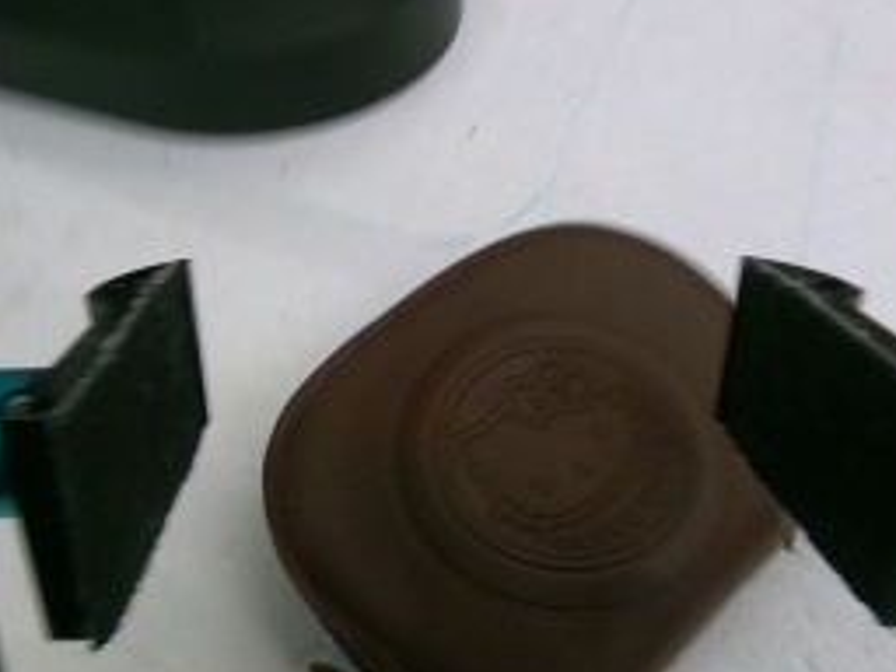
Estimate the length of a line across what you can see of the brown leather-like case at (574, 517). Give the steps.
True size: about 8.1 cm
Edge pixels: (378, 320), (692, 635)
Size in the image = sqrt((692 - 378)^2 + (635 - 320)^2) = 445 px
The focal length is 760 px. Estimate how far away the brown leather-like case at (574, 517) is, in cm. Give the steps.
Distance = focal length * true size / size in the image = 760 * 8.1 / 445 = 13.8 cm
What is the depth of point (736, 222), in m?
0.209
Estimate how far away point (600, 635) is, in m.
0.121
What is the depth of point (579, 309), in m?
0.156
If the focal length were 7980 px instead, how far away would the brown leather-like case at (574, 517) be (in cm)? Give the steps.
Distance = focal length * true size / size in the image = 7980 * 8.1 / 445 = 145.3 cm
